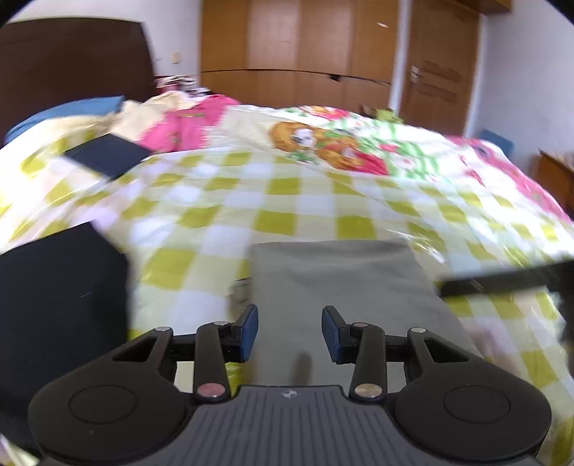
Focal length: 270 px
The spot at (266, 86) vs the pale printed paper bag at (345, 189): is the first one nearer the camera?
not in view
Where in the image can you see a checked bedspread?
(287, 201)
How far is the spot at (359, 327) from where the picture was taken?
0.103 m
